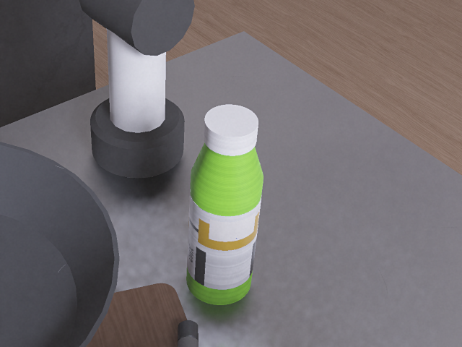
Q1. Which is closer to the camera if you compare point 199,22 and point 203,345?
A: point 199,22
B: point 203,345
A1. B

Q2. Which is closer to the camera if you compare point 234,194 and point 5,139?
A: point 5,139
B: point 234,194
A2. B

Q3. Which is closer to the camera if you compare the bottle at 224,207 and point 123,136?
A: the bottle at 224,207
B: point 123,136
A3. A

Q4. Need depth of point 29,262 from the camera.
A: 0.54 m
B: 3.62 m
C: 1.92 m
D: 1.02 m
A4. A

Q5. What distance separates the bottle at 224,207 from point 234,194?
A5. 0.01 m.

